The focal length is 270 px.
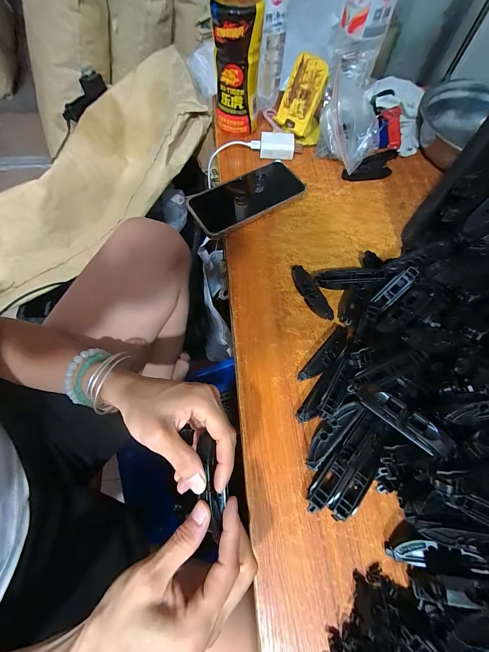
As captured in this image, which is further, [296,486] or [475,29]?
[475,29]

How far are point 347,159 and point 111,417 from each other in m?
0.521

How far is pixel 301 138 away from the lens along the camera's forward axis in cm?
44.8

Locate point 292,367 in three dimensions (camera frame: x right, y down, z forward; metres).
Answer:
(0.054, 0.046, 0.303)

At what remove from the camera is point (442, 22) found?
1020 millimetres

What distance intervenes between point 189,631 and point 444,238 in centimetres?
41.2

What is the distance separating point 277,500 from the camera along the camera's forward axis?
25.1cm

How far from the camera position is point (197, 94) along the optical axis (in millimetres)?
548

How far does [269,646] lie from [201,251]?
665 mm

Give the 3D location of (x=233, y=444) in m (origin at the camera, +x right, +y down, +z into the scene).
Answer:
(-0.009, 0.093, 0.211)

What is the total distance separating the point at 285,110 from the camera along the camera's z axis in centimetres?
43.9

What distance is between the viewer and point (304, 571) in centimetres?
23.0

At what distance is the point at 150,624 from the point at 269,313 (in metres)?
0.272

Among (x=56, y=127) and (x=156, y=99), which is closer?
(x=156, y=99)

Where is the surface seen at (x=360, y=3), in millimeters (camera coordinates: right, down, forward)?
(156, -433, 362)

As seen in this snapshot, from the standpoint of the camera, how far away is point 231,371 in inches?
23.57

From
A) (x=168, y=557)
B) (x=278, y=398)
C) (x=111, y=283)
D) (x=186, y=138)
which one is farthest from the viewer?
(x=186, y=138)

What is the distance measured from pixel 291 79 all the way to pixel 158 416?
1.652 ft

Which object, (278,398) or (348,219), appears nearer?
(278,398)

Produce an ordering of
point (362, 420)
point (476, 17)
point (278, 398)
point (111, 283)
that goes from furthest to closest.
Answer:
point (476, 17) > point (111, 283) > point (278, 398) > point (362, 420)

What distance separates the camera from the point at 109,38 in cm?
95.8

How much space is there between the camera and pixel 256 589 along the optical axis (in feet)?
0.732

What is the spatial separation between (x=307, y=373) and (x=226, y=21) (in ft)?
1.421
